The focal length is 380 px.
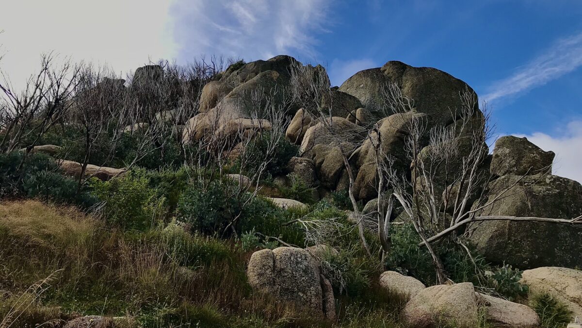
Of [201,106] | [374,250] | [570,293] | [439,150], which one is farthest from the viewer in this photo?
[201,106]

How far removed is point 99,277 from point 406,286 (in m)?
6.07

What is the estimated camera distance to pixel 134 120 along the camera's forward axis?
1941cm

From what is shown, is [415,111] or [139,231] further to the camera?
[415,111]

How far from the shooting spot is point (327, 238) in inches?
377

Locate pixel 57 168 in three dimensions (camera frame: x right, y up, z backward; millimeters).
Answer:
(-7164, -134, -11547)

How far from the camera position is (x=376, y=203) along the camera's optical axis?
1515 centimetres

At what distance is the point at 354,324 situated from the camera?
21.1 ft

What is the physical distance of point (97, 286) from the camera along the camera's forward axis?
583cm

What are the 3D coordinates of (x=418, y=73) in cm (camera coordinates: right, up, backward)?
(790, 558, -2322)

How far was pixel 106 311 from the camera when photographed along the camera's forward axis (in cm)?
532

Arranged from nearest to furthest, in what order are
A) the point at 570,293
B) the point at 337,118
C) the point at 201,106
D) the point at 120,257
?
the point at 120,257 < the point at 570,293 < the point at 337,118 < the point at 201,106

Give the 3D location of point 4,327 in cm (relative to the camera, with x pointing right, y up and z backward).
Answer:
(-330, -188, -432)

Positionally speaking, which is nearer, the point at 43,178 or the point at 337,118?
the point at 43,178

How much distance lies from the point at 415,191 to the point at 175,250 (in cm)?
690

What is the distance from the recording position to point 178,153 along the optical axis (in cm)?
1847

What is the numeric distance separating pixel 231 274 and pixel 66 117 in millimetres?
21858

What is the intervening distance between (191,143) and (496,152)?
13312 mm

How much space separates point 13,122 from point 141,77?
23023mm

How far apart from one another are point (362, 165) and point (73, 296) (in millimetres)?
13372

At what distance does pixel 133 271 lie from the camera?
6.18 m

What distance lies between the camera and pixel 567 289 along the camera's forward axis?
27.4 feet

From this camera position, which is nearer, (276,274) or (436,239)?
(276,274)
